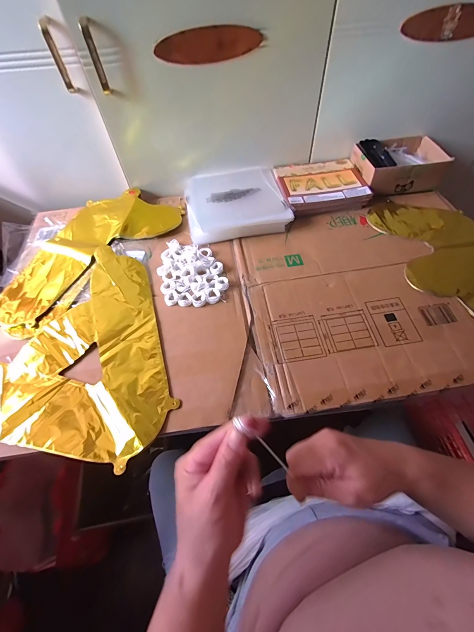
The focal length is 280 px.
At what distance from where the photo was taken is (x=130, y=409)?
418 millimetres

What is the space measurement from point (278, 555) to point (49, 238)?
0.766 metres

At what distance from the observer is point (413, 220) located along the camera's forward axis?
2.068 ft

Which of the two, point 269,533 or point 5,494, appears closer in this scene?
point 269,533

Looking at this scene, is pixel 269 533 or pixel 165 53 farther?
pixel 165 53

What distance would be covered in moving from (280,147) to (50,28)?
1.605 ft

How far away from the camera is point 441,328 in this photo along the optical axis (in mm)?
490

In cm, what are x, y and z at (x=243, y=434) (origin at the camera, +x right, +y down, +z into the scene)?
(0.6, 10.4, 24.8)

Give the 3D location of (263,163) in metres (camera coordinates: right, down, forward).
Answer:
(0.068, -0.395, 0.731)

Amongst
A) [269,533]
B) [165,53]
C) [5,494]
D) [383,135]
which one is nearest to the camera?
[269,533]

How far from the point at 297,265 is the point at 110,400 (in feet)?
1.366

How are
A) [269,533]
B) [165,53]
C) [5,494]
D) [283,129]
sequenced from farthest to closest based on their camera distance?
[5,494], [283,129], [165,53], [269,533]

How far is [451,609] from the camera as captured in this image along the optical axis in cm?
19.7

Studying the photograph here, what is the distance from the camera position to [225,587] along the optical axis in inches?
9.89

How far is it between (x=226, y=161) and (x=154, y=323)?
0.470 metres

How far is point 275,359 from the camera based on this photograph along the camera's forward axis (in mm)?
464

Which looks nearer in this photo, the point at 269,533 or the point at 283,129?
the point at 269,533

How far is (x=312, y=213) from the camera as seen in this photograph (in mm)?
647

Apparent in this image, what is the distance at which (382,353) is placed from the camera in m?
0.467

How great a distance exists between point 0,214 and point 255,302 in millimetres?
798

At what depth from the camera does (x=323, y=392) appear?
0.435m

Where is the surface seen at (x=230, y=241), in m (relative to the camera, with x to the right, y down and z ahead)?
(-0.015, -0.163, 0.622)

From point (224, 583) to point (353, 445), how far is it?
0.557 feet
